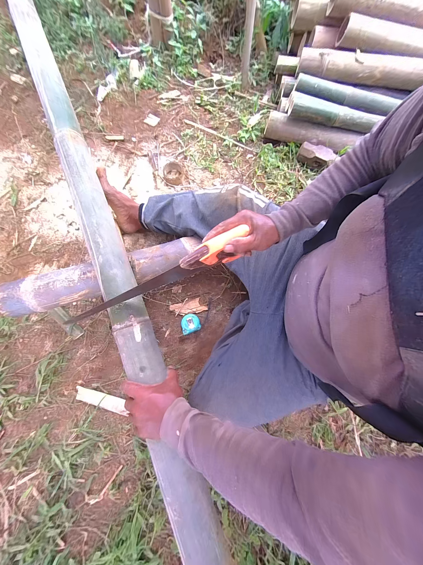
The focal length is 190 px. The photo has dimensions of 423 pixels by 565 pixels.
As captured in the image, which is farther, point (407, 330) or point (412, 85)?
point (412, 85)

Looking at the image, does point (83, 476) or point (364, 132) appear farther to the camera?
point (364, 132)

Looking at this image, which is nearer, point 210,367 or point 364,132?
point 210,367

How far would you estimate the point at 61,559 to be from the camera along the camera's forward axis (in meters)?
0.47

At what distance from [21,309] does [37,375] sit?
8.17 inches

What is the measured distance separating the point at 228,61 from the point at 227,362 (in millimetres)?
1384

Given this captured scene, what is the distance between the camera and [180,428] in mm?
330

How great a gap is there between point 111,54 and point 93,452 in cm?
163.6

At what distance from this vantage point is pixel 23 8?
68.3 centimetres

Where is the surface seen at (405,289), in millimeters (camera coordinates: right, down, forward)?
(165, 6, 165)

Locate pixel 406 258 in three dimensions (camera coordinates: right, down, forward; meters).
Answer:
(0.172, -0.021, 0.172)

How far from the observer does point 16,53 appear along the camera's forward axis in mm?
981

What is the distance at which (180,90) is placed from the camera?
942mm

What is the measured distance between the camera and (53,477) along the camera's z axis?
50.6 centimetres

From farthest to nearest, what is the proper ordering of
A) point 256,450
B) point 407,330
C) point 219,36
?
1. point 219,36
2. point 256,450
3. point 407,330

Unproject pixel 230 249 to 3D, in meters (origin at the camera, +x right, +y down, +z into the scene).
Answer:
(0.034, -0.057, 0.340)

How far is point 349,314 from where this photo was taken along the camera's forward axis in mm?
230

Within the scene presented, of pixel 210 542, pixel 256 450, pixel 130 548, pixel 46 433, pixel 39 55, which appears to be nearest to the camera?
pixel 256 450

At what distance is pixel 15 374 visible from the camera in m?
0.58

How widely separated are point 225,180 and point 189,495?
3.032 feet

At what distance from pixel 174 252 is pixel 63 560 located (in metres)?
0.80

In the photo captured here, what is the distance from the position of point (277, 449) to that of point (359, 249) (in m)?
0.28

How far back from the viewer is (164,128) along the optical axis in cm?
87.0
